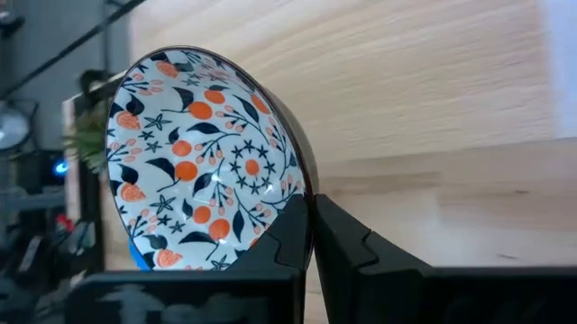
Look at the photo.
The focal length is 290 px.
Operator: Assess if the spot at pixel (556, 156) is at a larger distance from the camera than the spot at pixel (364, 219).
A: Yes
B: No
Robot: B
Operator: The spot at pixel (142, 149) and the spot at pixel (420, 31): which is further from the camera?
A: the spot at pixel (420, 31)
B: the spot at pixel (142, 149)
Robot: A
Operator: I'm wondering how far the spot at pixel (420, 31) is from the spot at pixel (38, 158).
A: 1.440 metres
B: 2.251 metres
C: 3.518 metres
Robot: B
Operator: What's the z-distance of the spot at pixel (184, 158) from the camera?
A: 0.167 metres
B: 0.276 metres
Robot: A
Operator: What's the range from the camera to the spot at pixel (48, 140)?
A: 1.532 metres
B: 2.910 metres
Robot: B
